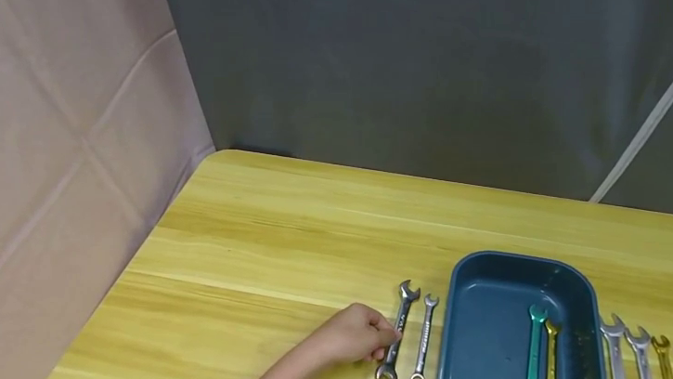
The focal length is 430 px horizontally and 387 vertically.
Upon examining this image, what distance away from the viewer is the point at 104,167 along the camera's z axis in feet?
1.821

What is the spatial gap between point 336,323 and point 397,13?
380mm

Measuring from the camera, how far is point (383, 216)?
2.039ft

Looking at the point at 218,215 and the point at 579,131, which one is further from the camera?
the point at 218,215

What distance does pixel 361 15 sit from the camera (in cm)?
51.2

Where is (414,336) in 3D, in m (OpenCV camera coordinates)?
(0.091, 0.193, 0.489)

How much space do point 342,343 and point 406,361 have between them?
11.3cm

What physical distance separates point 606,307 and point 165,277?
22.10 inches

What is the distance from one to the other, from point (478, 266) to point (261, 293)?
27.4 cm

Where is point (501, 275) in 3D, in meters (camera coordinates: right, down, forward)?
(0.204, 0.118, 0.509)

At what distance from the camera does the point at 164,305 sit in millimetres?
548

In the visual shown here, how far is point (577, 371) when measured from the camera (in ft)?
1.429

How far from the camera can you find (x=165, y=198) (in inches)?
28.03

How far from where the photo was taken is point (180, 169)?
0.757 meters

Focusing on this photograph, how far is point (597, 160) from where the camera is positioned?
55.6 centimetres

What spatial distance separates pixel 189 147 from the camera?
776 millimetres

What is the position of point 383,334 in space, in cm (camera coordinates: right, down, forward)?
(5.0, 17.2, 44.8)

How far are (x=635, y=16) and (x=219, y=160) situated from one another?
0.587 metres

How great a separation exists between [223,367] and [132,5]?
0.518 m
